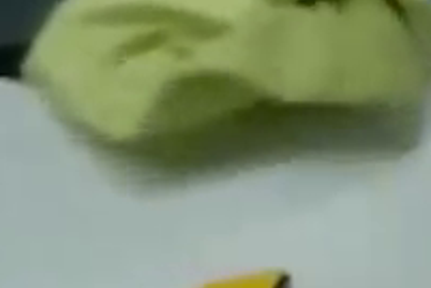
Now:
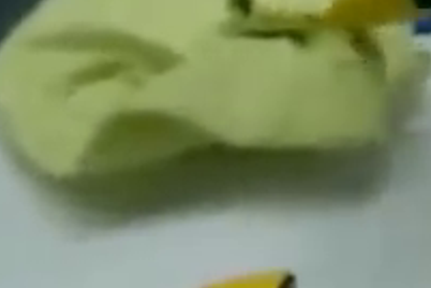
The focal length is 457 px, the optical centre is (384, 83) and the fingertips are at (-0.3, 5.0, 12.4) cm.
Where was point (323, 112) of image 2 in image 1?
[366, 69]
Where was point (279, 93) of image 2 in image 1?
[323, 52]
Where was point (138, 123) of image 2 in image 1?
[197, 83]
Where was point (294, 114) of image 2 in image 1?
[340, 72]
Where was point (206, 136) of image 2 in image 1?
[260, 94]
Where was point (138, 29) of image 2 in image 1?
[178, 1]
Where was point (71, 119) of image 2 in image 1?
[125, 87]
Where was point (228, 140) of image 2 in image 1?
[281, 97]
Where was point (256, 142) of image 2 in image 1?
[307, 98]
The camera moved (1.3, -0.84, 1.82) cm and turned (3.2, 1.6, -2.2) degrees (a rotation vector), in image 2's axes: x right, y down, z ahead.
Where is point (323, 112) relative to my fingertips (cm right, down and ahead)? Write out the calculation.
Match in image 1: (366, 69)
Lens distortion: small
Without the rotation = (366, 69) rotated by (-3.2, -1.6, 2.2) degrees = (353, 94)
Disparity in x = 353 − 323 = 30 px
Pixels from centre = 353 − 384 = -31 px
Depth = (focal length × move right − pixels from centre × move ahead) ÷ disparity = (457 × 1.3 − (-31) × 1.82) ÷ 30 = (594.1 − (-56.42)) ÷ 30 = 650.52 ÷ 30 = 21.7 cm
Right of the camera = (x − centre x) × depth ÷ focal length = (323 − 384) × 21.7 ÷ 457 = -2.9 cm
Down from the camera = (y − centre y) × depth ÷ focal length = (112 − 83) × 21.7 ÷ 457 = 1.4 cm
From the fingertips = (right, down, depth) − fingertips = (-2.9, 1.4, 21.7) − (-0.3, 5.0, 12.4) = (-2.6, -3.6, 9.3) cm
Is that point where the fingertips would close? no
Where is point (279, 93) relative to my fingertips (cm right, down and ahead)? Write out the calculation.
Match in image 1: (323, 52)
Lens distortion: small
Without the rotation = (323, 52) rotated by (-3.2, -1.6, 2.2) degrees = (311, 75)
Disparity in x = 311 − 279 = 32 px
Pixels from centre = 311 − 384 = -73 px
Depth = (focal length × move right − pixels from centre × move ahead) ÷ disparity = (457 × 1.3 − (-73) × 1.82) ÷ 32 = (594.1 − (-132.86)) ÷ 32 = 726.96 ÷ 32 = 22.7 cm
Right of the camera = (x − centre x) × depth ÷ focal length = (279 − 384) × 22.7 ÷ 457 = -5.2 cm
Down from the camera = (y − centre y) × depth ÷ focal length = (93 − 83) × 22.7 ÷ 457 = 0.5 cm
From the fingertips = (right, down, depth) − fingertips = (-5.2, 0.5, 22.7) − (-0.3, 5.0, 12.4) = (-4.9, -4.5, 10.3) cm
Is that point where the fingertips would close? no
